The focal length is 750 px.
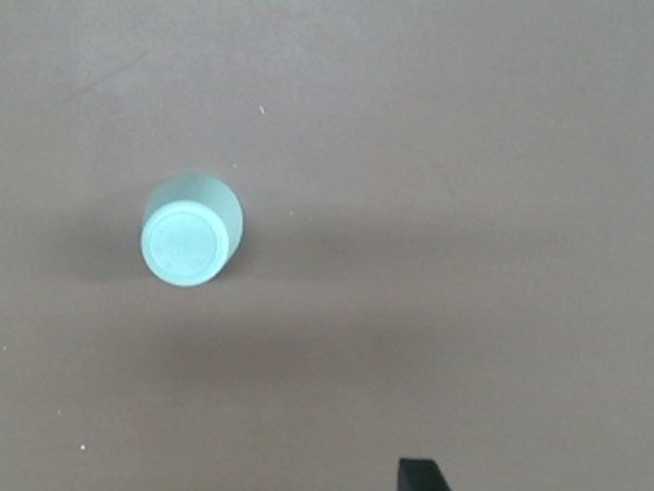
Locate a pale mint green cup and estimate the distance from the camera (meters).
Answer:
(189, 237), 0.472 meters

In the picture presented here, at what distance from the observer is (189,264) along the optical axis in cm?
47.6

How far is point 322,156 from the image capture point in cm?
55.5

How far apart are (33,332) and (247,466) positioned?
0.652 ft

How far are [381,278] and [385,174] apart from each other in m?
0.079

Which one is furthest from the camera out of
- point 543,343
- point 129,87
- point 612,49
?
point 543,343

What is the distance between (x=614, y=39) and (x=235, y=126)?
28.3 cm

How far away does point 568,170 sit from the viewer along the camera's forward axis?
0.578m

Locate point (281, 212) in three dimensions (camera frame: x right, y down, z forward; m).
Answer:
(-0.035, -0.025, 0.560)

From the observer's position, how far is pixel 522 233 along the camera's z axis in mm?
583

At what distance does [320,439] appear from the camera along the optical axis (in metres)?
0.599

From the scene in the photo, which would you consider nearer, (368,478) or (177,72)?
(177,72)

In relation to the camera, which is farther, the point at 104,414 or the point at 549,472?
the point at 549,472

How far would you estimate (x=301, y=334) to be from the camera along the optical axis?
58.0cm

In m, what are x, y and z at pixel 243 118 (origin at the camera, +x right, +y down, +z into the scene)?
(-0.062, -0.094, 0.543)

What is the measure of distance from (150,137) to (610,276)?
1.194 feet

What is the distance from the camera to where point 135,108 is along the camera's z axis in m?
0.532

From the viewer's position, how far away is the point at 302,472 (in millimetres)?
603
